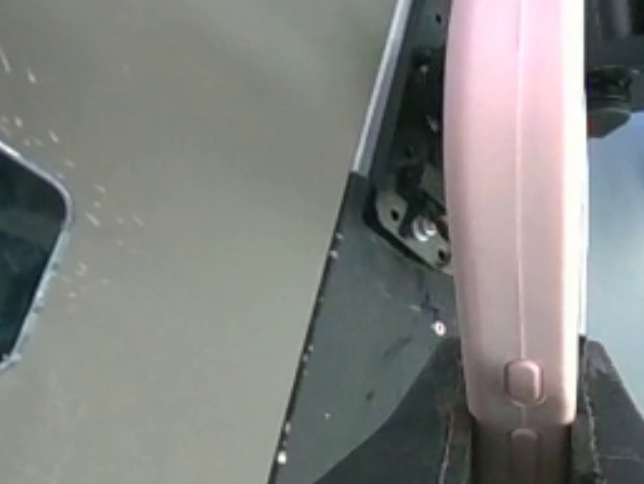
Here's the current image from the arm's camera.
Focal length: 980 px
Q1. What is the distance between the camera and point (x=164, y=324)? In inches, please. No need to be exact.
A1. 16

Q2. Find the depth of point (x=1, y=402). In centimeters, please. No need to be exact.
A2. 34

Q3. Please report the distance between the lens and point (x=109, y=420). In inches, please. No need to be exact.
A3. 15

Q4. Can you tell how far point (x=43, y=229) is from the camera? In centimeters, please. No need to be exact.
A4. 36

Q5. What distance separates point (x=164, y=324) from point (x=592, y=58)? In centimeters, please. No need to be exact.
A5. 23

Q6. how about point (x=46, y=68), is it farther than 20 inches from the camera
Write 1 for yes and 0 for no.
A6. 0

